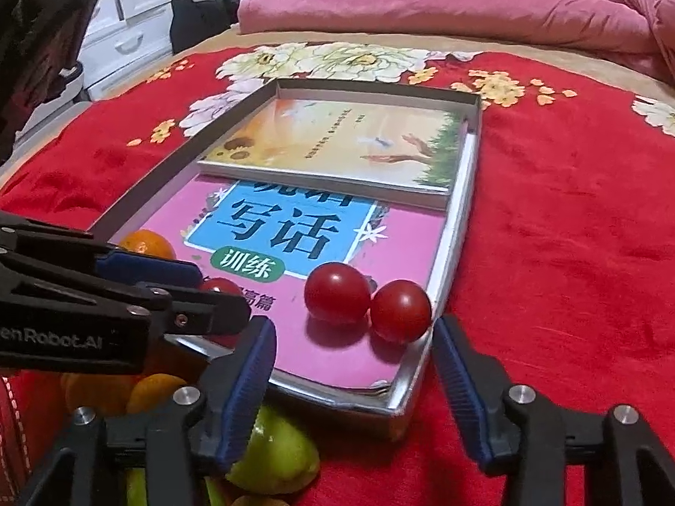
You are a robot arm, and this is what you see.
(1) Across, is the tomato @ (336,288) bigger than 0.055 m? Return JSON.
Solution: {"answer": false}
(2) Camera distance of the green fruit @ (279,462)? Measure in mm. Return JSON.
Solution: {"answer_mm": 114}
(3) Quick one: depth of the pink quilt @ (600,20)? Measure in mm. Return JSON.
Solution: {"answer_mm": 495}
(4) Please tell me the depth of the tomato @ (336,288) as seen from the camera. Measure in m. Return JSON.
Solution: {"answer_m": 0.166}
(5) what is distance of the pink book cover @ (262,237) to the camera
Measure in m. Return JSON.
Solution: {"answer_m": 0.231}
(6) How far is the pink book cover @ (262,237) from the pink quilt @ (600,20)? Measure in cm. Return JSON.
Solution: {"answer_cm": 69.8}
